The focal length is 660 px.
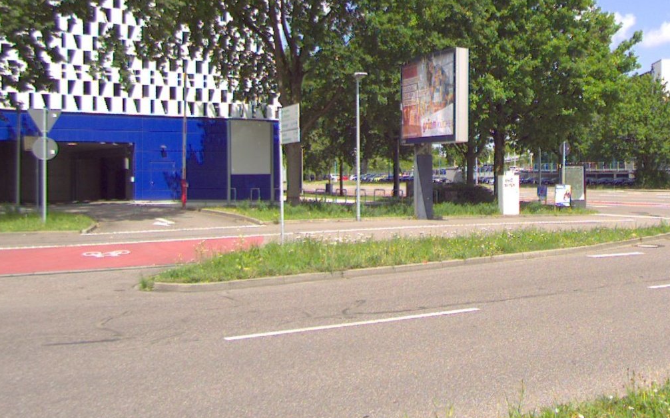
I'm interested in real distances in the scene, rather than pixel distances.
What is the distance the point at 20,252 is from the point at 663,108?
66963 mm

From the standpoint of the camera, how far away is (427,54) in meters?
21.4

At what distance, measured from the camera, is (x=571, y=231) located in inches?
603

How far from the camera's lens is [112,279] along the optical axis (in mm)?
10852

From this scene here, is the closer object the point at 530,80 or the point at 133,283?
the point at 133,283

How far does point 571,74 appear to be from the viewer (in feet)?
92.2

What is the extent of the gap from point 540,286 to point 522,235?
5210 millimetres

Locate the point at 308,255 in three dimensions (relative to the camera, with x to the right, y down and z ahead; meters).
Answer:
(-0.42, 0.75, 11.36)

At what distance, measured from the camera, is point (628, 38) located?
109 ft

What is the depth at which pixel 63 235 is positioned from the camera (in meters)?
16.5

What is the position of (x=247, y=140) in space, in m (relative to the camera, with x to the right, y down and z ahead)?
(-4.18, -3.26, 32.84)

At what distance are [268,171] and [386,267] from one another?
2241 cm

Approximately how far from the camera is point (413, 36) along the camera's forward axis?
1002 inches

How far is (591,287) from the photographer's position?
8.49m

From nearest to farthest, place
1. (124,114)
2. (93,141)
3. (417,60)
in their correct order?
1. (417,60)
2. (124,114)
3. (93,141)

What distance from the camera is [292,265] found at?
10.8m

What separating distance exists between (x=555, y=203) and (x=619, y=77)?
22.5 feet

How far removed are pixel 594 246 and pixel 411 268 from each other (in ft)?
17.1

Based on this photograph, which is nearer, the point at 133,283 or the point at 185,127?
the point at 133,283

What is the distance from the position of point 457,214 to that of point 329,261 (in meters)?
11.8

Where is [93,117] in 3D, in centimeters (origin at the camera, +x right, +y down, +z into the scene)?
(-1249, -468, 3631)

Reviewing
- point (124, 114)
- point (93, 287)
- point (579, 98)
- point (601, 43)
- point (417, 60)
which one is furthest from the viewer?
point (124, 114)

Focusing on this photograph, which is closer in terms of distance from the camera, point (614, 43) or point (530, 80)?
point (530, 80)
